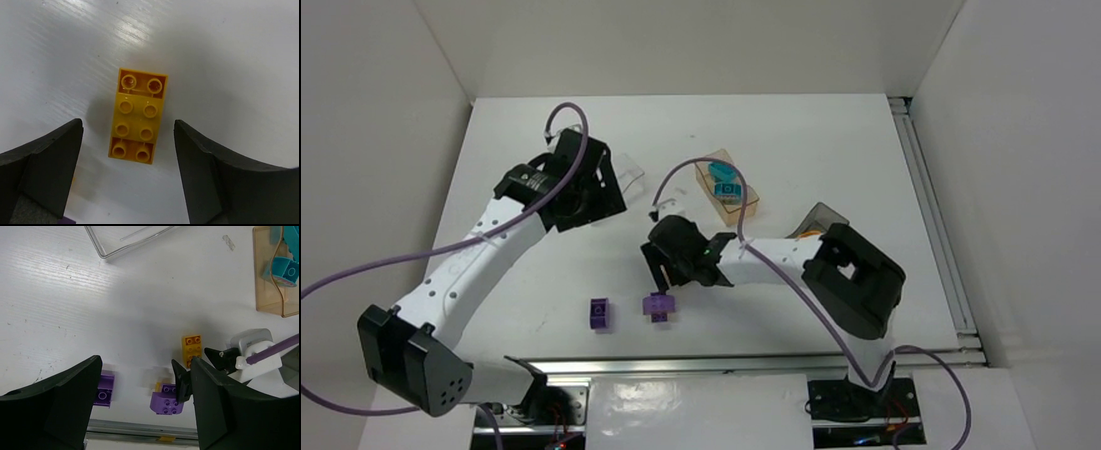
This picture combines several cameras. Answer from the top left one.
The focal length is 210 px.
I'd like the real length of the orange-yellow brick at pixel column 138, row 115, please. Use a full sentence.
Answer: Tip to tip, the orange-yellow brick at pixel column 138, row 115 measures about 6.1 cm.
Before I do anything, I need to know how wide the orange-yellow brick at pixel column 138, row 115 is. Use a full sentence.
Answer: The real-world width of the orange-yellow brick at pixel column 138, row 115 is close to 3.1 cm.
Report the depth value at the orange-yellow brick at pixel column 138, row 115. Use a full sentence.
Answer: In camera coordinates, the orange-yellow brick at pixel column 138, row 115 has a depth of 13.5 cm.
